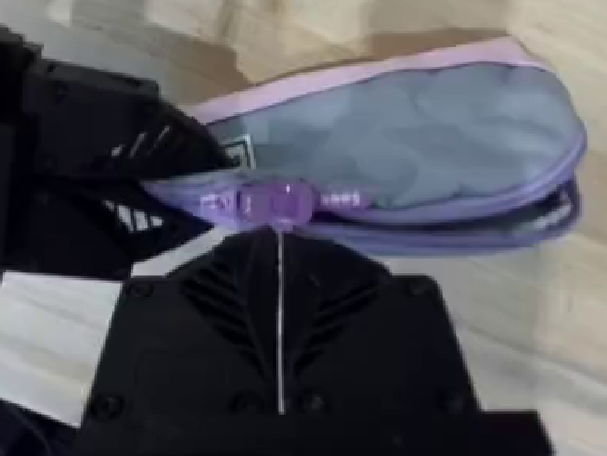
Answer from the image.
The depth of pixel column 169, row 44 is thirty-one centimetres.
In the comparison between the bag located at column 440, row 131 and pixel column 236, row 24, the closer to the camera is the bag located at column 440, row 131.
The camera depth at pixel column 102, row 16 is thirty-one centimetres.
